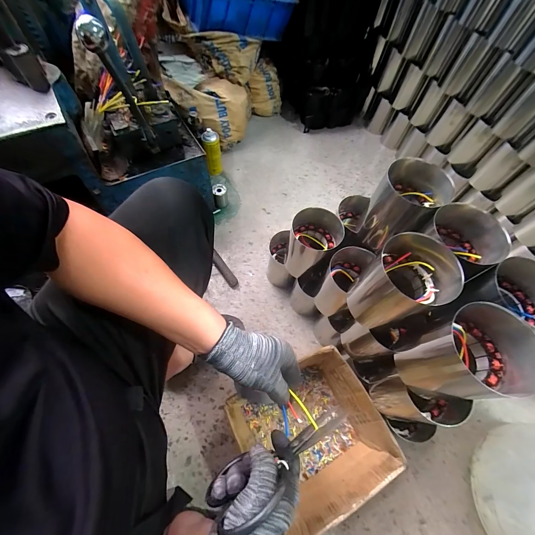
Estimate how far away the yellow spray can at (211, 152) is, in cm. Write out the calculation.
Edges: (207, 128), (218, 175)
True size ≈ 18.6 cm
Apparent size = √((218 − 207)² + (175 − 128)²) = 48 px
Focal length ≈ 270 px
Distance = focal length × true size ÷ apparent size = 270 × 18.6 ÷ 48 = 104.6 cm
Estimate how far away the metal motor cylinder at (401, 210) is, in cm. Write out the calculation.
Edges: (362, 242), (443, 169)
True size ≈ 22.9 cm
Apparent size = √((443 − 362)² + (242 − 169)²) = 109 px
Distance = focal length × true size ÷ apparent size = 270 × 22.9 ÷ 109 = 56.7 cm
